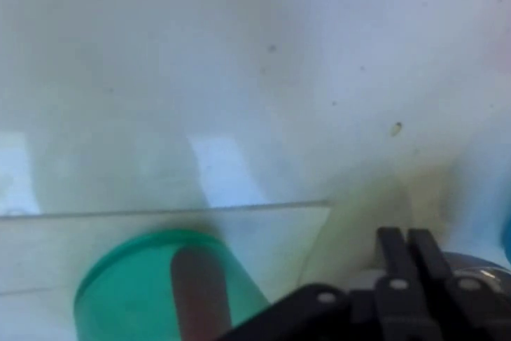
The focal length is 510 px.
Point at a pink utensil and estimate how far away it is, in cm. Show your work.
Pixel: (200, 297)
Opposite edges: (174, 302), (227, 295)
Span in pixels = √((227 - 174)² + (302 - 295)²) = 53 px
True span ≈ 1.8 cm
Distance = focal length · true span / span in pixels = 510 · 1.8 / 53 = 17.3 cm
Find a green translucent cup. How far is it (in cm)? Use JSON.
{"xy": [122, 335], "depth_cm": 16.6}
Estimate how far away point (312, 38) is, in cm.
17.6
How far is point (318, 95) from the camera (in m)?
0.192
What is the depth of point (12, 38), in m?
0.132
